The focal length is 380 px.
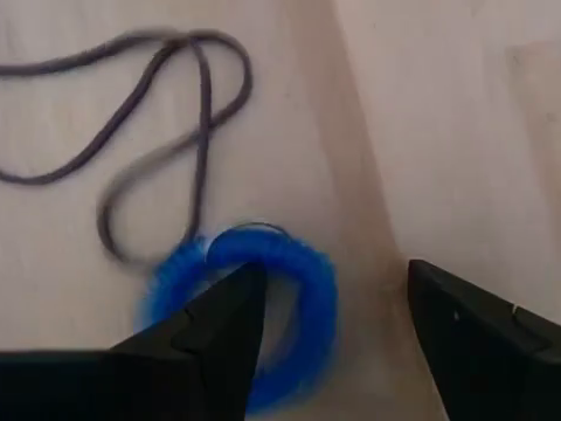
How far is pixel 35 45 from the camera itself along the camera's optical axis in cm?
11.6

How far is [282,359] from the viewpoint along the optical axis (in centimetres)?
10.5

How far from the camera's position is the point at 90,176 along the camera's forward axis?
0.113m

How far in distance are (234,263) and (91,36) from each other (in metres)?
0.080

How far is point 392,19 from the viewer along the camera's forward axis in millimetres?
111

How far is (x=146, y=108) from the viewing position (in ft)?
0.373

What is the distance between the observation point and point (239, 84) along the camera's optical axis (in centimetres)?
11.3

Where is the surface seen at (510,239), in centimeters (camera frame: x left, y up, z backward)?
(-6.7, -0.8, -10.6)

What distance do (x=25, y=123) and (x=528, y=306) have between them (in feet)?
0.514

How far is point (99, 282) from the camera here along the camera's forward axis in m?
0.111

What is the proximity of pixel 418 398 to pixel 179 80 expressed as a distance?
11.5 centimetres

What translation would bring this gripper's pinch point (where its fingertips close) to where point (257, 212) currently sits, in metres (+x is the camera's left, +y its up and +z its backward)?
(0.024, 0.019, -0.002)

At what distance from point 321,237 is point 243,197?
0.025 meters

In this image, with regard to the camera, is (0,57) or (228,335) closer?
(228,335)

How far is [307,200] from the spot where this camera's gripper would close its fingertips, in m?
0.025

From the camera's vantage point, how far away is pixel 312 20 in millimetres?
113

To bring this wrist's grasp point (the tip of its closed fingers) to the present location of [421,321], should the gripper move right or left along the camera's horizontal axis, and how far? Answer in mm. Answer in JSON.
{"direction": "right", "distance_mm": 18}

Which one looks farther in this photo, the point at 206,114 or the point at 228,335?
the point at 206,114

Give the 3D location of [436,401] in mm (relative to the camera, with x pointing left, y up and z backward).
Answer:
(-45, -55, -104)

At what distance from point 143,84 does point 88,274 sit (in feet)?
0.188

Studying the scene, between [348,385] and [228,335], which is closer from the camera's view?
[228,335]

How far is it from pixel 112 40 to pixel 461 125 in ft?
0.349

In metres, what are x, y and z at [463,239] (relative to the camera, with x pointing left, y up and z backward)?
(-0.053, -0.008, -0.106)

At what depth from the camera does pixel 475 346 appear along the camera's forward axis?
0.228ft

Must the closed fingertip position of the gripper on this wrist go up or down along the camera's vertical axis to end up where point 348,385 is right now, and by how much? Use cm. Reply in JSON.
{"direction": "down", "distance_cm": 3.0}
